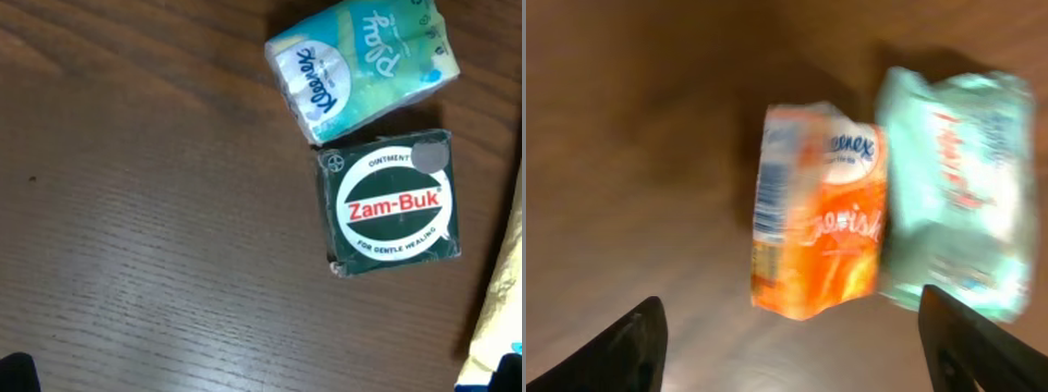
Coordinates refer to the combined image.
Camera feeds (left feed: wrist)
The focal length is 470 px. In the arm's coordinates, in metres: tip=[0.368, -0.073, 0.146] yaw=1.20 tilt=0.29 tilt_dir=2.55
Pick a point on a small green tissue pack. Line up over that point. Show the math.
Small green tissue pack: pixel (365, 53)
Where the gripper would land: (240, 229)
Gap right in the picture ≈ 0.052 m
Gap up in the picture ≈ 0.085 m
Picture right, in the arm's axes = (cos(yaw), sin(yaw)) = (cos(1.20), sin(1.20)) = (0.362, 0.932)
Picture up, in the arm's axes = (-sin(yaw), cos(yaw)) = (-0.932, 0.362)
Move = gap right × picture right + gap up × picture up = 0.052 × (0.362, 0.932) + 0.085 × (-0.932, 0.362) = (-0.060, 0.079) m
Target = tip + move = (0.368, -0.073) + (-0.060, 0.079) = (0.308, 0.006) m
Length of the move = √((-0.060)² + 0.079²) = 0.099 m
Lined up before moving (within 0.02 m)? 0.099 ≥ 0.02, so no
